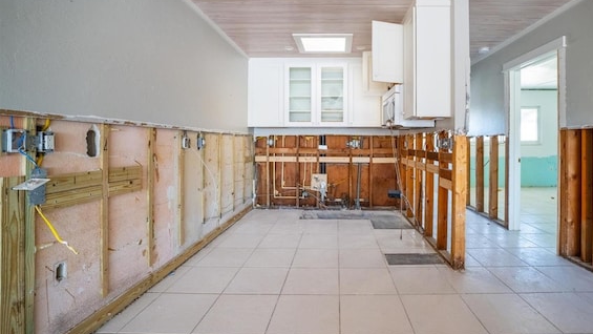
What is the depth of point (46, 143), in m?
1.58
